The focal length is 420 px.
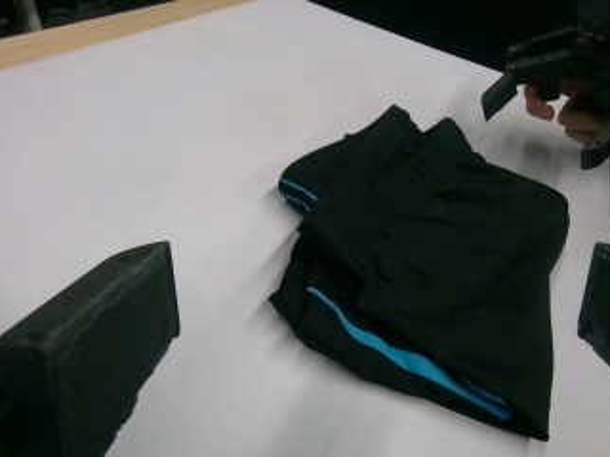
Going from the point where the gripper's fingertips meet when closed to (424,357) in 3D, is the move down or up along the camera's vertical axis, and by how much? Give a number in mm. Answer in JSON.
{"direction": "down", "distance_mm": 57}

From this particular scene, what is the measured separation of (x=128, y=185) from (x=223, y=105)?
0.131 metres

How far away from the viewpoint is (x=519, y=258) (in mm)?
265

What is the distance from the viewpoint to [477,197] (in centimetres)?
29.3

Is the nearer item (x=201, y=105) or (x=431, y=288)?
(x=431, y=288)

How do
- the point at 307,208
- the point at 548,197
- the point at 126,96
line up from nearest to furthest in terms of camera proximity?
the point at 307,208
the point at 548,197
the point at 126,96

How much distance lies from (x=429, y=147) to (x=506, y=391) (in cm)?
17.7

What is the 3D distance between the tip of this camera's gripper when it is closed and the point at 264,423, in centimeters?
11.7

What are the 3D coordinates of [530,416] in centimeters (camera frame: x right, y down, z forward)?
(10.7, 8.9, 18.5)

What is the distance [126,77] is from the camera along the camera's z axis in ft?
1.292

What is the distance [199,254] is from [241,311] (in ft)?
0.158

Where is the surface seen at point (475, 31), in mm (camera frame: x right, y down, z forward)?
(302, -349, 704)

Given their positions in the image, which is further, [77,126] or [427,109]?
[427,109]

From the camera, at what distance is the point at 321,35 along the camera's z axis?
1.793 feet

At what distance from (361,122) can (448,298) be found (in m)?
0.217

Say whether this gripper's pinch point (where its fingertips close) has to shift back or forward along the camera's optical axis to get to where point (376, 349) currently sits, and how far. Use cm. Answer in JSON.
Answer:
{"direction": "forward", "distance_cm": 9.5}

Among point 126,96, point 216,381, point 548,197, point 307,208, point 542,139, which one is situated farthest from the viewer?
point 542,139

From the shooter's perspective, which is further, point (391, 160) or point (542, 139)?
point (542, 139)

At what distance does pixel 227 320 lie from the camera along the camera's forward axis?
22.4 centimetres

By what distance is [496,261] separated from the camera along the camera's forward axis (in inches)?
10.39

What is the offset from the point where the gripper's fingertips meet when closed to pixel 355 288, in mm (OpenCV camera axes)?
(8, 25, 113)

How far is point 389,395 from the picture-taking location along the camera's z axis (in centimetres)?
20.4

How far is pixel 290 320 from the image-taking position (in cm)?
22.0

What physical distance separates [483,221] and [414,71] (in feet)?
0.953

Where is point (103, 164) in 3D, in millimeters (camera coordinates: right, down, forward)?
(-140, -45, 302)

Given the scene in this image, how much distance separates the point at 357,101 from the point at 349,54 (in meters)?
0.123

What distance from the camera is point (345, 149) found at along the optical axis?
30.7 centimetres
